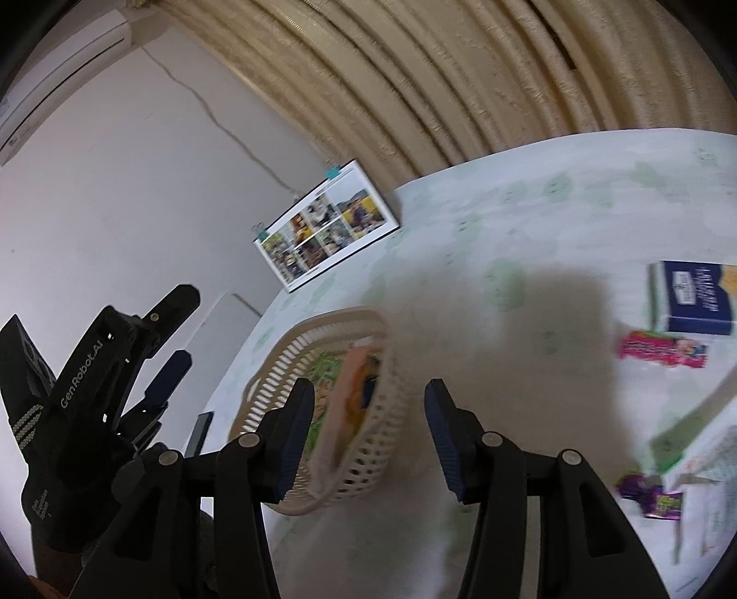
Report the depth value at the beige perforated basket @ (368, 442). Answer in cm. Return JSON.
Answer:
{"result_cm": 15.2}
what depth is the surface at (474, 171) at
Answer in cm. Return JSON.
Answer:
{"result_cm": 37.9}
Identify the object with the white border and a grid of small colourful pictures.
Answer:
It looks like a photo calendar or a framed photo collage.
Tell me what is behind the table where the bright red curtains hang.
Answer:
The curtains behind the table are not bright red; they are a gold or beige colour.
From the camera's point of view, how much farther is the photo calendar @ (324, 226) than the surface at (174, 361)? Answer in cm. Return JSON.
Answer:
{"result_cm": 31.4}
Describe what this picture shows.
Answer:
A black robotic gripper is over a table with a pale, green-blotched cover, which holds a perforated basket of items, a photo display, a dark blue box and some small colourful packets, with gold-toned curtains behind.
How much further away from here is the surface at (546, 217) than the surface at (542, 478)? Answer in cm. Return JSON.
Answer:
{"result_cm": 18.9}
